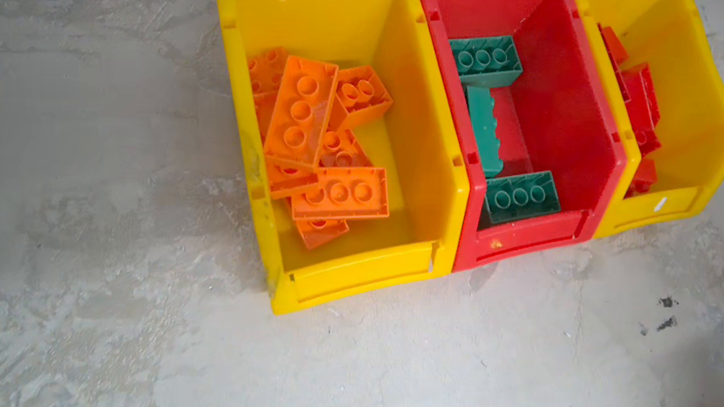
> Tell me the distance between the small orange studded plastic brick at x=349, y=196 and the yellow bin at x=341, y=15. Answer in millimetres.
Roughly 109 millimetres.
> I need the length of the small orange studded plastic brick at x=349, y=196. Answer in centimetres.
Roughly 5.8 centimetres.
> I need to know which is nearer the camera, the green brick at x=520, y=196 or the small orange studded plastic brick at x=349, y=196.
The small orange studded plastic brick.
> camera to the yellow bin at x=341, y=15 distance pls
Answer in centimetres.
Roughly 25.9 centimetres.
